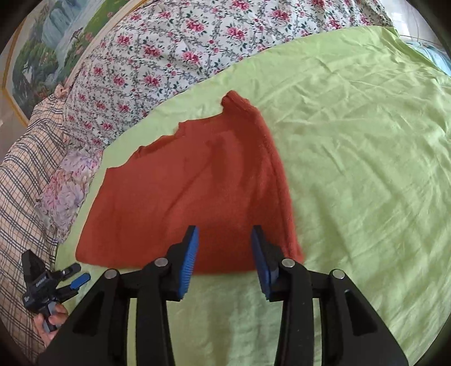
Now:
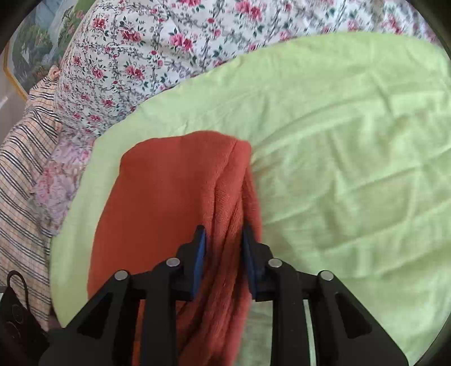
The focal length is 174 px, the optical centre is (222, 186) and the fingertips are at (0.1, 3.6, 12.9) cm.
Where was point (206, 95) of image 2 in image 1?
[212, 93]
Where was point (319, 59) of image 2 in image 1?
[285, 58]
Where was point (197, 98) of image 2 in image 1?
[206, 96]
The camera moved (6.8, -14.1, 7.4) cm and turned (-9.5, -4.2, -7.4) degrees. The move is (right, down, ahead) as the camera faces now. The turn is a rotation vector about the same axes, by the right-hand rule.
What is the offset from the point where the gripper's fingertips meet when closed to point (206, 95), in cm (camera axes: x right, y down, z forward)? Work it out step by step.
Same point in image 1: (212, 93)
Lens distortion: too large to triangulate
Depth ≈ 26.6 cm
Right of the camera ≈ -2.8 cm
Down from the camera ≈ -15.4 cm
Offset = (right, down, depth) - fingertips = (-2.8, -15.4, 26.6) - (0.1, 3.6, 12.9) = (-2.9, -19.0, 13.7) cm
If I closed now, would that point be between the fingertips? no
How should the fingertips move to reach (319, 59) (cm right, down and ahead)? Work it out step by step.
Same point in image 1: (285, 58)
Lens distortion: too large to triangulate
Depth ≈ 16.6 cm
Right of the camera ≈ 13.6 cm
Down from the camera ≈ -17.8 cm
Offset = (right, down, depth) - fingertips = (13.6, -17.8, 16.6) - (0.1, 3.6, 12.9) = (13.5, -21.4, 3.7) cm
If I closed now, would that point be between the fingertips? no
